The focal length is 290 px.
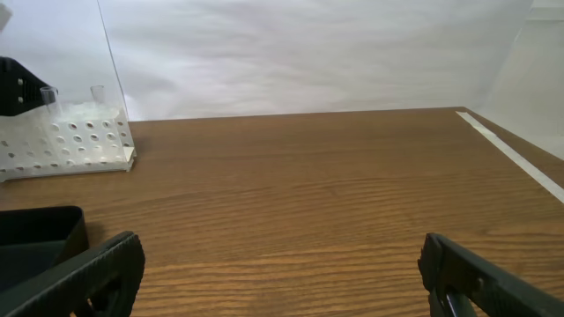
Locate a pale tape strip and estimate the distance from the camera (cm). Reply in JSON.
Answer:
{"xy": [511, 153], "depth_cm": 51.7}

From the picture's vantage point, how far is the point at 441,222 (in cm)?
36.4

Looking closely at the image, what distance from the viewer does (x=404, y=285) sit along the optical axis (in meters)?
0.29

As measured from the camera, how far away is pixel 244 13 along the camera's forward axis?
1.728ft

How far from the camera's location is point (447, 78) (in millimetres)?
656

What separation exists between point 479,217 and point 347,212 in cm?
17.2

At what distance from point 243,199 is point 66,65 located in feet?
1.41

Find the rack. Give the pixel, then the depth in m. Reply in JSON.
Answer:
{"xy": [70, 142], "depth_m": 0.408}

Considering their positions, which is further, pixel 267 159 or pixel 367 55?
pixel 367 55

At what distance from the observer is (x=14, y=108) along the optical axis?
35.3cm

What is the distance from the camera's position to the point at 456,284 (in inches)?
3.07

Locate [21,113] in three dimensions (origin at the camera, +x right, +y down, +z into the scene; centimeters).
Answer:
(-32.8, -6.1, 36.2)

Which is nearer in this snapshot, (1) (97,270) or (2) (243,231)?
(1) (97,270)

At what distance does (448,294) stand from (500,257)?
31.3 cm

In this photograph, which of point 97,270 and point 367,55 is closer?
point 97,270

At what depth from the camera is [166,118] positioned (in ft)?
1.99

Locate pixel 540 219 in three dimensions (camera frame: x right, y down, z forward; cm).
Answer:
(33.8, 7.6, 37.3)

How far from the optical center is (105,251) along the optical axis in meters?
0.08

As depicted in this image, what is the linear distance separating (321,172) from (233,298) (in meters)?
0.24
